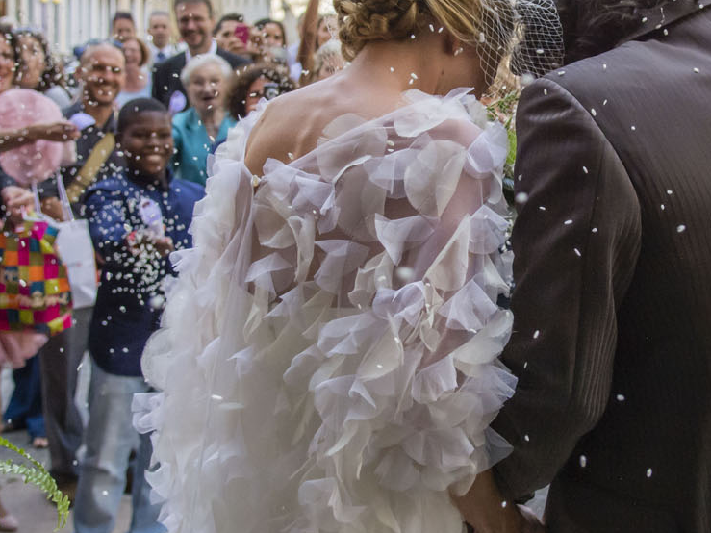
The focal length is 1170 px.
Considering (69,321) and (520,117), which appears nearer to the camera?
(520,117)

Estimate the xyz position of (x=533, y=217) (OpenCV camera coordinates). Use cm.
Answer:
(26, -7, 171)

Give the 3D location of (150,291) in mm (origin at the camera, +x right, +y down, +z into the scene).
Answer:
(-723, 81, 4341)

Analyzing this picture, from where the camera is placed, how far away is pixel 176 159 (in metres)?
5.36

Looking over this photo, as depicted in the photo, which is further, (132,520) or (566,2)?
(132,520)

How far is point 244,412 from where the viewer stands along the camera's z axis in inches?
80.7

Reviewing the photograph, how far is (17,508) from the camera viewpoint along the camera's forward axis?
197 inches

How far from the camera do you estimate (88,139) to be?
17.4ft

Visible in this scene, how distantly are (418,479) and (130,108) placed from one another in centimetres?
285

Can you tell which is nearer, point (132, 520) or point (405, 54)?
point (405, 54)

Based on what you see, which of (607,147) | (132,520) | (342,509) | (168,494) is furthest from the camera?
(132,520)

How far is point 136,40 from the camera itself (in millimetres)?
9168

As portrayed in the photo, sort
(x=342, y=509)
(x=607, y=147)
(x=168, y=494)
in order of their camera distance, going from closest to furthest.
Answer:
(x=607, y=147) < (x=342, y=509) < (x=168, y=494)

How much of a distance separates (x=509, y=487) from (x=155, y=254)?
8.85 ft

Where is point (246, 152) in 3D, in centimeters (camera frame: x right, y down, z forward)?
(-19, -20, 208)

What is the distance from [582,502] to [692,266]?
447 millimetres

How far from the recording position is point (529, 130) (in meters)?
1.70

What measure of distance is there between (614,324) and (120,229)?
2990 mm

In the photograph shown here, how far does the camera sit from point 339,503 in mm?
1916

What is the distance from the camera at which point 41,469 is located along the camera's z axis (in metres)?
1.69

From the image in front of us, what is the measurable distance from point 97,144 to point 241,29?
8.70ft

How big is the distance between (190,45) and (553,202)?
19.4ft

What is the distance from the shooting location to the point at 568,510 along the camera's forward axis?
1.92 m
